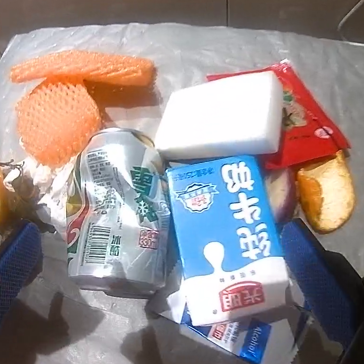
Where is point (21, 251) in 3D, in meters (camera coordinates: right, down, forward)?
(-0.057, 0.027, 0.093)

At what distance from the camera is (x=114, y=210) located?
0.183 meters

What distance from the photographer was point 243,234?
0.178 m

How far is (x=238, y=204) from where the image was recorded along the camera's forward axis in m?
0.186

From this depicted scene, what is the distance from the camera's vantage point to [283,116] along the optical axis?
232 mm

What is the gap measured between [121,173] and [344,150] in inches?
7.63

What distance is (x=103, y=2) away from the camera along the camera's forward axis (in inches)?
14.06

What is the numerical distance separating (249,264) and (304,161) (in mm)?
90

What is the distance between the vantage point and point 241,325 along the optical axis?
0.624 feet

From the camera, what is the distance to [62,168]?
8.46 inches

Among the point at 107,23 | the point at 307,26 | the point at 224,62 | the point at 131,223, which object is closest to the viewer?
the point at 131,223

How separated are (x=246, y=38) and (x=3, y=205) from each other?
0.987ft

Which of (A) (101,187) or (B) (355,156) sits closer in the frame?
(A) (101,187)

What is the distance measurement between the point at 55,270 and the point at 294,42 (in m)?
0.334

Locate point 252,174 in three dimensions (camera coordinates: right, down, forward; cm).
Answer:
(4.8, -0.4, 19.2)

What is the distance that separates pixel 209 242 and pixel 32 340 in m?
0.175

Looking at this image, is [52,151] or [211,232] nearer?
[211,232]

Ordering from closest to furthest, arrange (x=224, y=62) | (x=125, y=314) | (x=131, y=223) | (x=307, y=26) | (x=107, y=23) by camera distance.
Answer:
(x=131, y=223) < (x=125, y=314) < (x=224, y=62) < (x=307, y=26) < (x=107, y=23)

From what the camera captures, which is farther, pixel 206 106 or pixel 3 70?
pixel 3 70

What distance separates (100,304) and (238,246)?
117 millimetres

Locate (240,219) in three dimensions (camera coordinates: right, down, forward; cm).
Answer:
(3.7, 2.4, 18.2)

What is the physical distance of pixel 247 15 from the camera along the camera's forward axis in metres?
0.364

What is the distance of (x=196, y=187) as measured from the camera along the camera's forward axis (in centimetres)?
19.3
